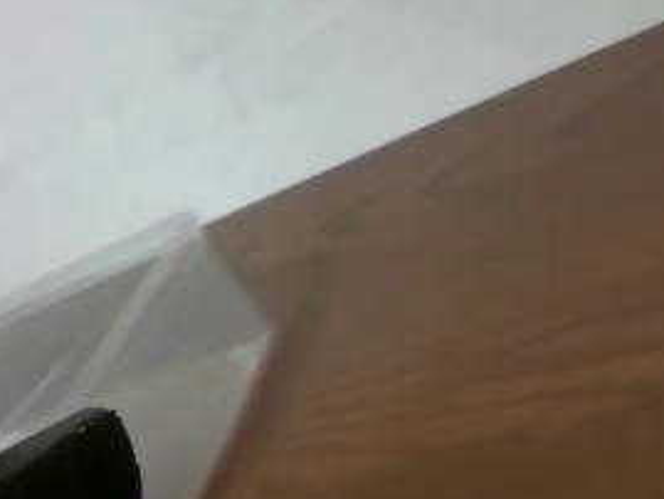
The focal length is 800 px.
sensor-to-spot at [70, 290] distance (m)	0.574
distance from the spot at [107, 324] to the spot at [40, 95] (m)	0.256
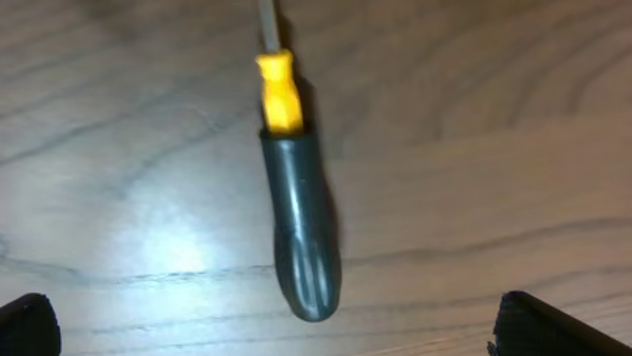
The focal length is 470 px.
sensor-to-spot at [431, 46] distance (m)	0.152
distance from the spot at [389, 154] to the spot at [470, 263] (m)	0.064
